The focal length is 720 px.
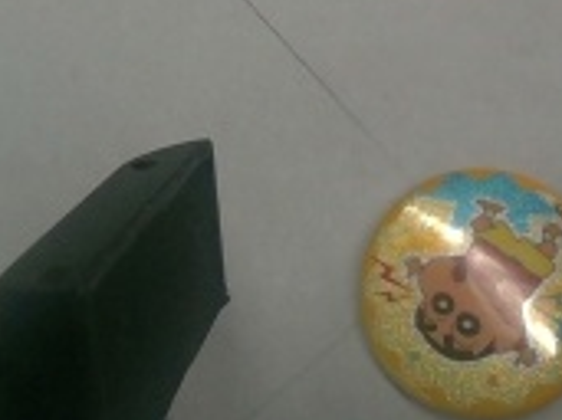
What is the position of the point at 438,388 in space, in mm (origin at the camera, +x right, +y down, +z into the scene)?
(27, 31, 123)

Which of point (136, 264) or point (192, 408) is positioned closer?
point (136, 264)

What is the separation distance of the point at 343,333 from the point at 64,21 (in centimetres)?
9.0

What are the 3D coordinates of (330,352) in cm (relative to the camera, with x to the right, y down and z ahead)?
(1.0, 2.6, 13.4)

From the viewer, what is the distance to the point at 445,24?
0.14 metres

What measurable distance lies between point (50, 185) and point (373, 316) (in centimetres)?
7.0

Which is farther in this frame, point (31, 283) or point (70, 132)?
point (70, 132)

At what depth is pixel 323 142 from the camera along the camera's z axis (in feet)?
0.47

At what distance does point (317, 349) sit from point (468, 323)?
2.9cm

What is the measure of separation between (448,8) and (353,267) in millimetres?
57

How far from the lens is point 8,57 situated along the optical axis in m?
0.16

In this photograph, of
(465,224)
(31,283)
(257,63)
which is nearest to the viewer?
(31,283)

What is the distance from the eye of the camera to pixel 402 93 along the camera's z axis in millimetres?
141

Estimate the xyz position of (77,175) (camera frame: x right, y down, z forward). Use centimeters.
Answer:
(-3.9, -0.7, 15.3)

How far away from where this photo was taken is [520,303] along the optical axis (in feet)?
0.40

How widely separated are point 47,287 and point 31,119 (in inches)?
3.80

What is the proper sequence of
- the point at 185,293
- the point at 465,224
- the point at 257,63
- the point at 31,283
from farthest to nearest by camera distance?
1. the point at 257,63
2. the point at 465,224
3. the point at 185,293
4. the point at 31,283

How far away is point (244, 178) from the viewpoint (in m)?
0.14

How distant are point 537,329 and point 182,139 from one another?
78 mm

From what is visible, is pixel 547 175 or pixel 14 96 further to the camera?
pixel 14 96

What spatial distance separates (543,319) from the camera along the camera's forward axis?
11.9 centimetres

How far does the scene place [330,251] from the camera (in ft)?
0.45

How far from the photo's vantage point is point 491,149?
134mm
